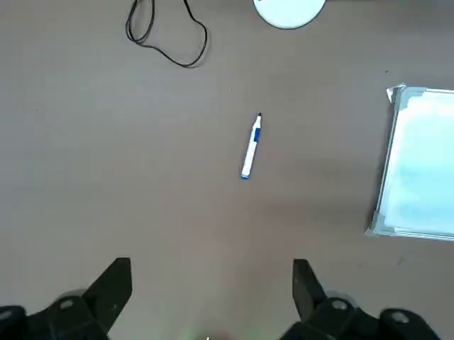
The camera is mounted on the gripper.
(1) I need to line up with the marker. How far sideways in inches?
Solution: Right: 2.4 inches
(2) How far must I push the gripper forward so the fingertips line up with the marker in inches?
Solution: 16.2 inches
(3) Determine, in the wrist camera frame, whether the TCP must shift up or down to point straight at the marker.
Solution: Up
